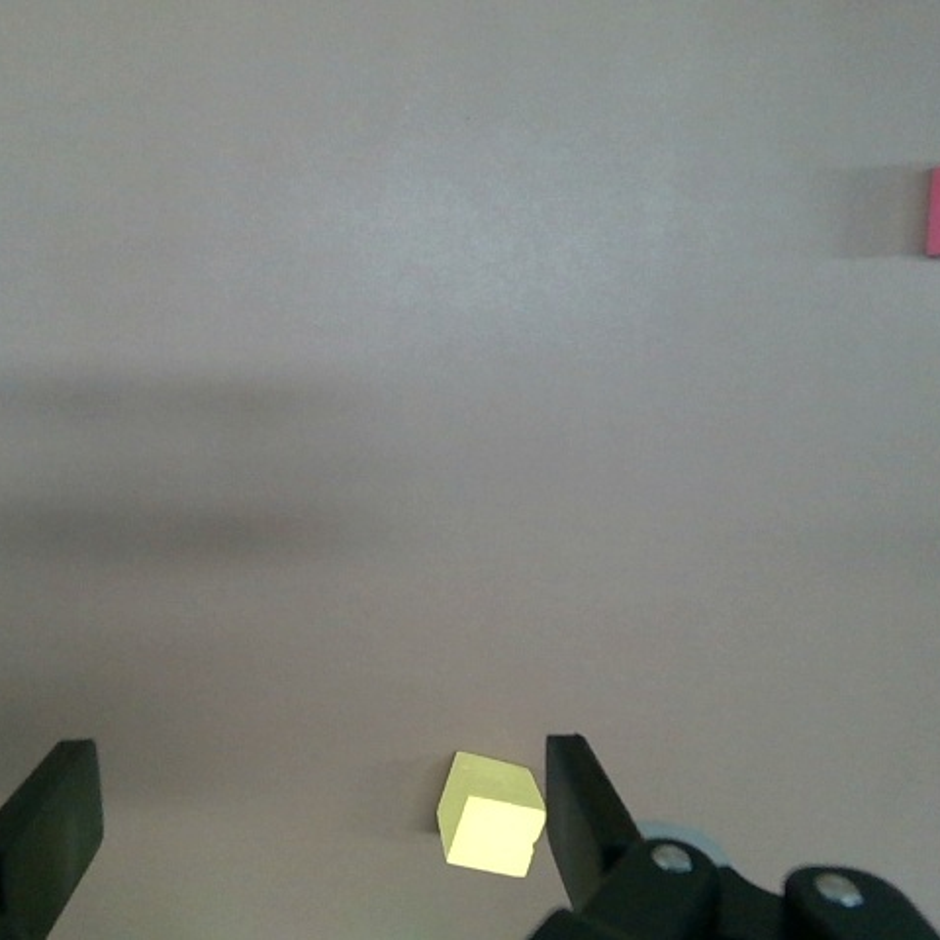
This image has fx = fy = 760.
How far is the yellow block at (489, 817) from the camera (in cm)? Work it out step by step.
True size ~ 7.9 cm
Edge pixels: (477, 867), (503, 763)
Apparent size = sqrt((503 - 477)**2 + (867 - 763)**2) = 107 px
Distance from the camera = focal length * true size / apparent size = 760 * 7.9 / 107 = 56.1 cm
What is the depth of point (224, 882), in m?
0.624
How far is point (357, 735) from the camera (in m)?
0.599
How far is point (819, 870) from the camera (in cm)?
9.9
